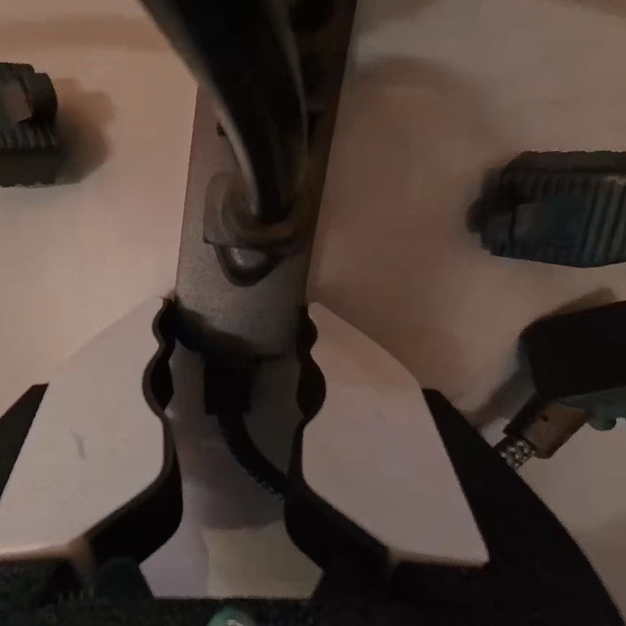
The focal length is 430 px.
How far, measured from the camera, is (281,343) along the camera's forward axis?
0.126 m

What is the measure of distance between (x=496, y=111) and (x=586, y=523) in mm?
159

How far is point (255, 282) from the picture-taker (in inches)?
4.68

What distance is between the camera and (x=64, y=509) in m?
0.059

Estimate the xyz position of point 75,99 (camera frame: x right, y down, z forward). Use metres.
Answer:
(-0.077, -0.068, 0.130)

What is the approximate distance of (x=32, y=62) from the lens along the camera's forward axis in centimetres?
12.5

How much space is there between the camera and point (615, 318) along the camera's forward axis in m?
0.152

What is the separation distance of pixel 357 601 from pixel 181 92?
14.3 cm

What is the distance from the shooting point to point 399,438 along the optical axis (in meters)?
0.083

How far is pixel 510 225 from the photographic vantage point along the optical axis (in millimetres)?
141

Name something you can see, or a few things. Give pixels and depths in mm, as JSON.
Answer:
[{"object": "narrow grey power strip", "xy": [244, 273], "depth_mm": 114}, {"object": "angled black plug", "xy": [598, 379], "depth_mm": 142}]

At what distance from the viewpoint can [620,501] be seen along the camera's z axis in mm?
188

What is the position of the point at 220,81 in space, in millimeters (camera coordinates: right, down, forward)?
(-9, -21, 40)

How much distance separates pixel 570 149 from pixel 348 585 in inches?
6.19

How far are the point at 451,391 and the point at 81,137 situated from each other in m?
0.156
